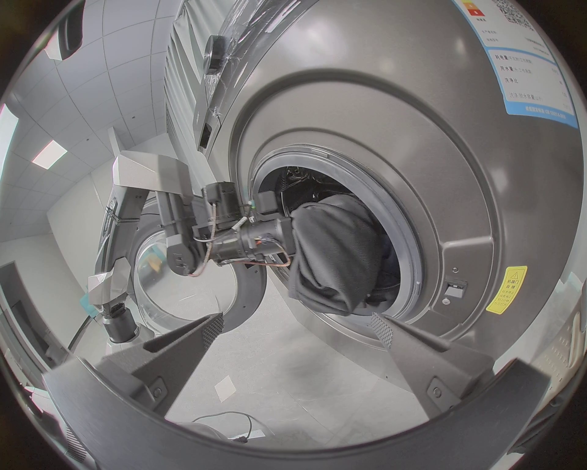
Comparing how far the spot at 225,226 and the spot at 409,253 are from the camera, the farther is the spot at 225,226.
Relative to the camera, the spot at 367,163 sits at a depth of 11.9 cm.
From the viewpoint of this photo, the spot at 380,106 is 8.1 cm away.
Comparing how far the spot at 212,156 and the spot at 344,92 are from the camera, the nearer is the spot at 344,92.
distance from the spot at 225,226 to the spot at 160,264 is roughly 29.6 cm
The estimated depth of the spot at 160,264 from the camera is 34.3 cm.
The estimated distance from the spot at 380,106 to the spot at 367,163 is 4.7 cm.
